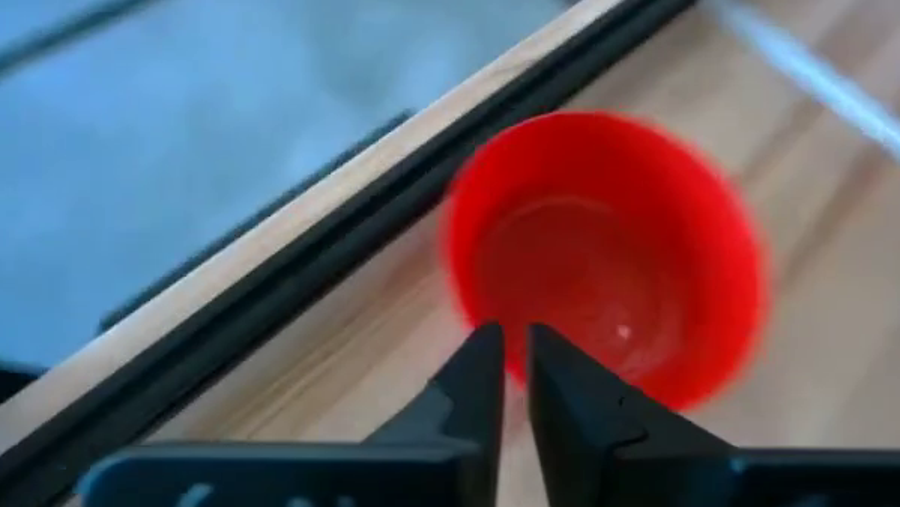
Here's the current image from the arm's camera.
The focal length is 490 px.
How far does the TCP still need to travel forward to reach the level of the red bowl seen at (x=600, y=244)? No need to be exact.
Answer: 10 centimeters
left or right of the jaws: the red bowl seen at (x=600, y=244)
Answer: Right
